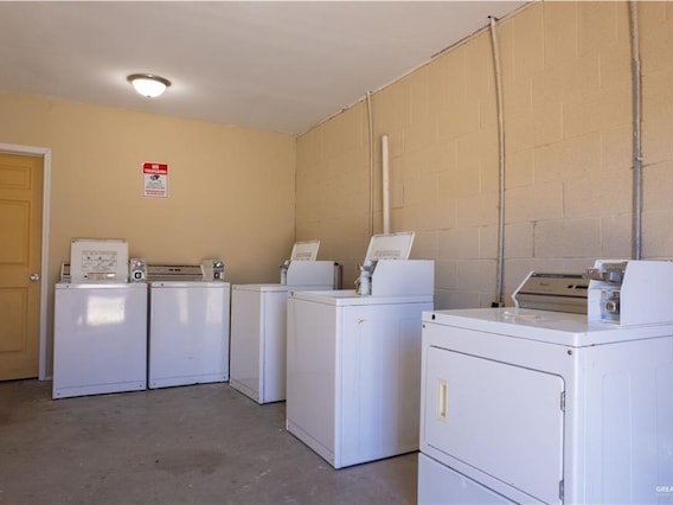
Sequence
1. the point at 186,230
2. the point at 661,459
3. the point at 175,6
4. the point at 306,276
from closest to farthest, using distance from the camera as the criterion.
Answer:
the point at 661,459, the point at 175,6, the point at 306,276, the point at 186,230

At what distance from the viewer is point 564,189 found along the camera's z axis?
2530 millimetres

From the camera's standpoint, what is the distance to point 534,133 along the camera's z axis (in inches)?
107

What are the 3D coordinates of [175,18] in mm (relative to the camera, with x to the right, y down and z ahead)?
(-991, -1446, 2985)

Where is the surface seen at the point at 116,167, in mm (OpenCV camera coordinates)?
(-2144, -827, 4726)

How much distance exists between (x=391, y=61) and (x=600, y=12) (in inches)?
59.2

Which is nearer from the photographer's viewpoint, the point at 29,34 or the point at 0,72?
the point at 29,34

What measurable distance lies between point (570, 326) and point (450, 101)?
2.12m

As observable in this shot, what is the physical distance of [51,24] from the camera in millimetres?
3087

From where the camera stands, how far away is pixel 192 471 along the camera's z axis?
102 inches

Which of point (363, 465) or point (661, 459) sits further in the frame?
point (363, 465)

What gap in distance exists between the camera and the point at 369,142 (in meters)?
4.23

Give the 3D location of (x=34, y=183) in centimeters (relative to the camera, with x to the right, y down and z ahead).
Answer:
(-285, -66, 459)

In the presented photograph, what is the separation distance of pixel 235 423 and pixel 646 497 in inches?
97.6

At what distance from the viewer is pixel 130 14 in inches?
116

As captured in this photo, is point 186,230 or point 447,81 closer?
point 447,81

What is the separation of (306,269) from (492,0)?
2.35m

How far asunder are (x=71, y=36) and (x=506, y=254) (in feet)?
10.4

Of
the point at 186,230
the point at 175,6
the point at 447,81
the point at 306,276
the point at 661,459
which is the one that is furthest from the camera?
the point at 186,230

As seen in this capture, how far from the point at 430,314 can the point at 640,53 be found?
156 cm

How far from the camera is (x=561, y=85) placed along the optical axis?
2.57 meters

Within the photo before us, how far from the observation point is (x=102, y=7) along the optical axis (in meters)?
2.87

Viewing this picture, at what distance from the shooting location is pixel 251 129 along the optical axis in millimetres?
5369
